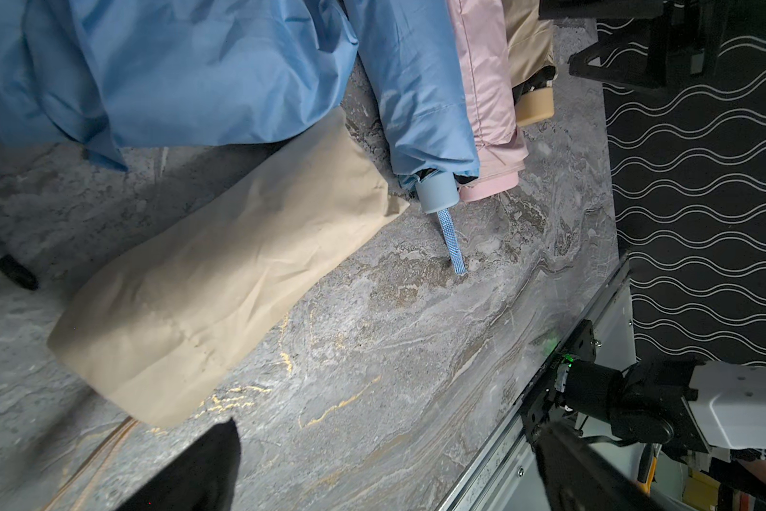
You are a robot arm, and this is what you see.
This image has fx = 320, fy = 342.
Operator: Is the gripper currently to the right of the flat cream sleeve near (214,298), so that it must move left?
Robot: yep
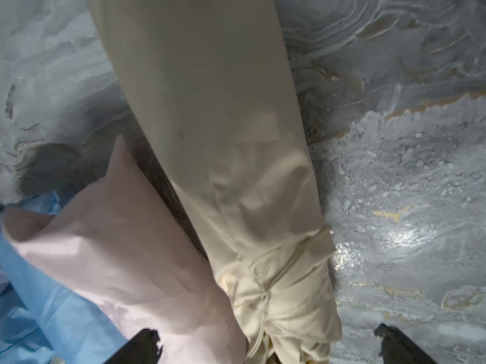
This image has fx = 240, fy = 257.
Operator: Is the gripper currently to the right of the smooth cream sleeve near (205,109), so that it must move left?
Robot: yep
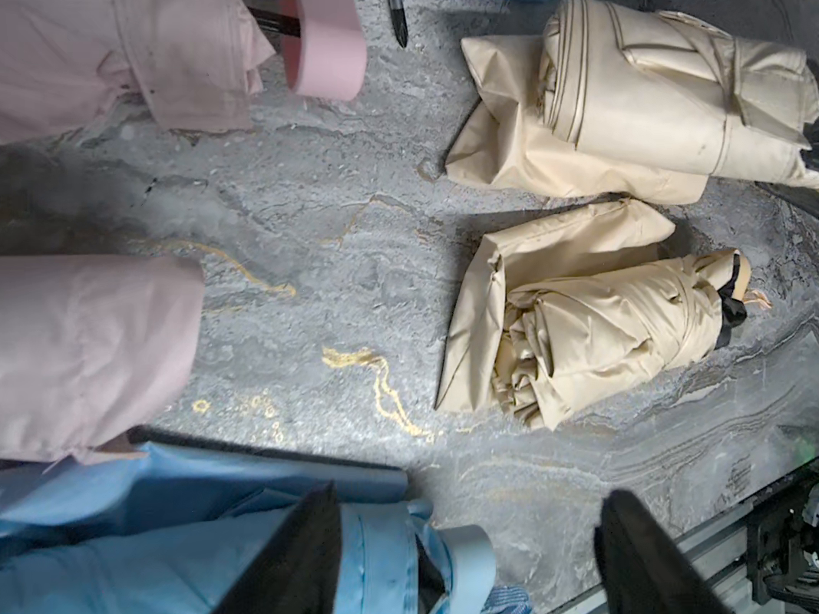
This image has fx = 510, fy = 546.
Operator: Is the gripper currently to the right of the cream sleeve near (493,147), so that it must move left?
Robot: nope
